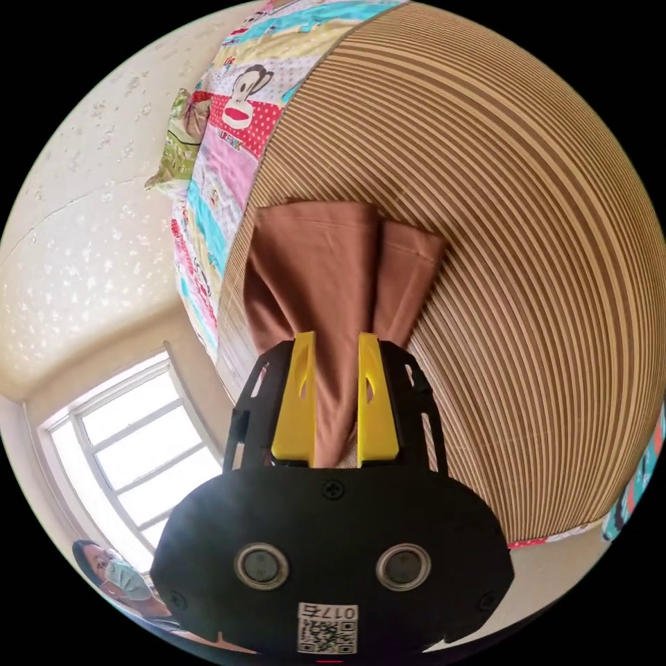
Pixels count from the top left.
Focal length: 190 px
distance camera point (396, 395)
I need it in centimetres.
7.8 cm.
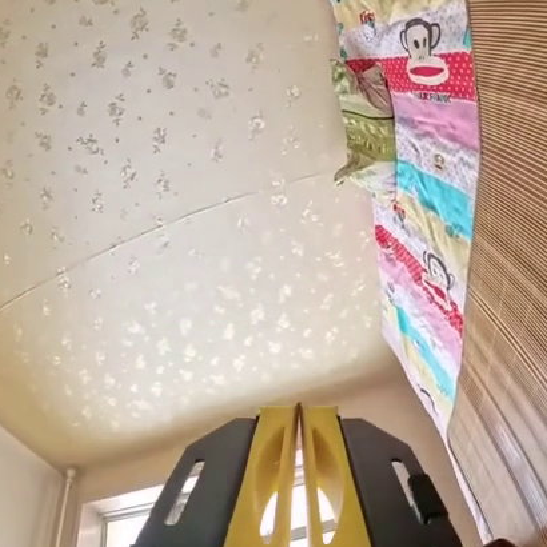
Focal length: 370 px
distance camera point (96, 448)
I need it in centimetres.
178.7 cm.
